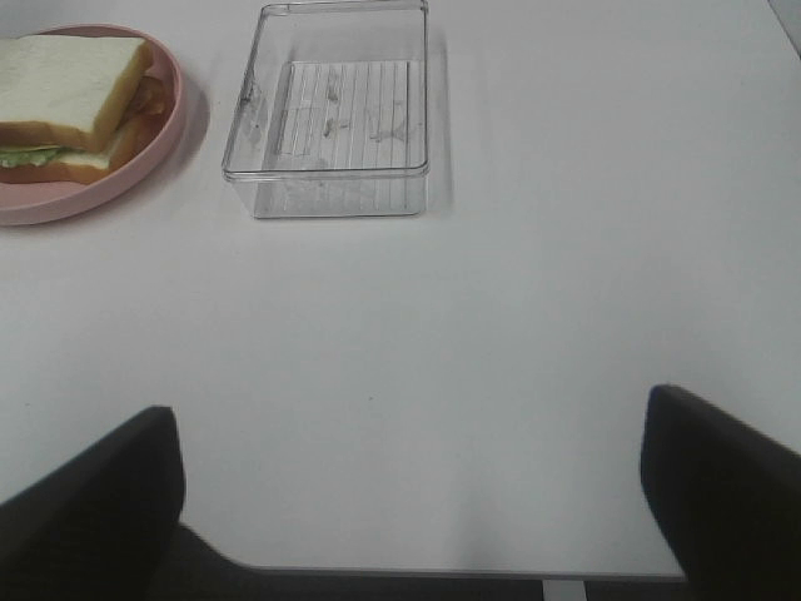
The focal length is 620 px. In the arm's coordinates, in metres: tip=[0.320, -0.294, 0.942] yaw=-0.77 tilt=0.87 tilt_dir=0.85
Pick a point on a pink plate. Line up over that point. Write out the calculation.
Pink plate: pixel (26, 203)
Where the gripper would land: (413, 552)
Offset right in the picture ≈ -0.270 m
Offset up in the picture ≈ 0.230 m
Picture right, in the arm's axes = (cos(yaw), sin(yaw)) = (cos(-0.77), sin(-0.77)) = (0.718, -0.696)
Picture up, in the arm's axes = (-sin(yaw), cos(yaw)) = (0.696, 0.718)
Move = offset right × picture right + offset up × picture up = -0.270 × (0.718, -0.696) + 0.230 × (0.696, 0.718) = (-0.034, 0.353) m
New position = tip + move = (0.320, -0.294) + (-0.034, 0.353) = (0.286, 0.059) m
Distance to move = √((-0.034)² + 0.353²) = 0.355 m
Lined up before the move (within 0.02 m)? 0.355 ≥ 0.02, so no
